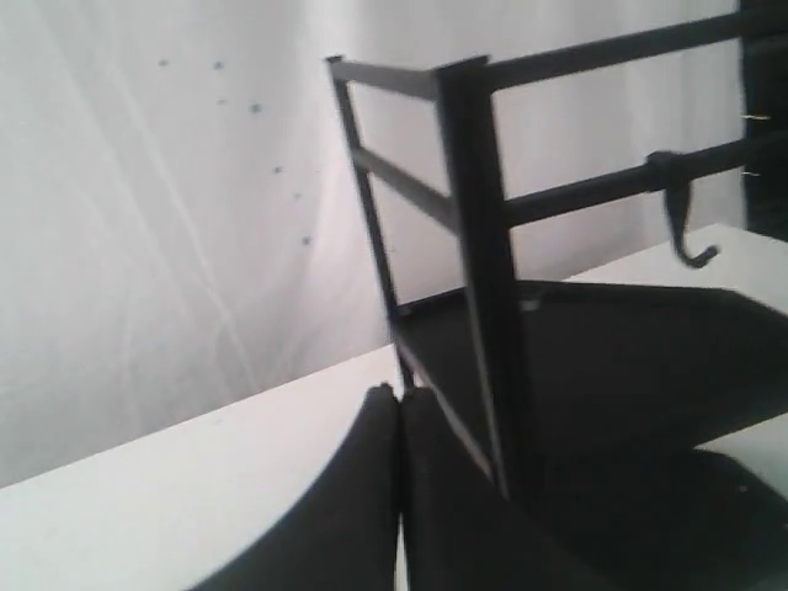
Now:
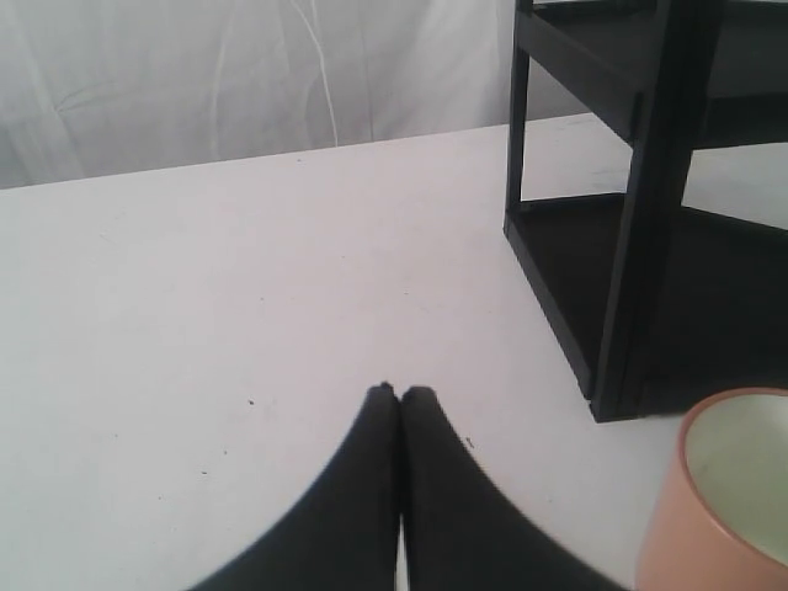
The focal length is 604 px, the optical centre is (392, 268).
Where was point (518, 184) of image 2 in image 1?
hidden
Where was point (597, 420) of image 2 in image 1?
out of view
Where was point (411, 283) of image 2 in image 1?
hidden
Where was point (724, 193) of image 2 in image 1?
hidden
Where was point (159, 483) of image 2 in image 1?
out of view
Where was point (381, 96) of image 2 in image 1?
[285, 328]
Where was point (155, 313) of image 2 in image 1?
out of view
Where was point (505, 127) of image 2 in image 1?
hidden
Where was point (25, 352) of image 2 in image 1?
out of view
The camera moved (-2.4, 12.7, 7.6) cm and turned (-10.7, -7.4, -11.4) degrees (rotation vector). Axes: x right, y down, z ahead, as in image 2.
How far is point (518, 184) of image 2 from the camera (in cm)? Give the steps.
Same point in image 1: hidden, so can't triangulate
Estimated depth ≈ 49.6 cm
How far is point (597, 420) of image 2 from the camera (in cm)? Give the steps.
Same point in image 1: out of view, so can't triangulate
Estimated depth ≈ 33.0 cm
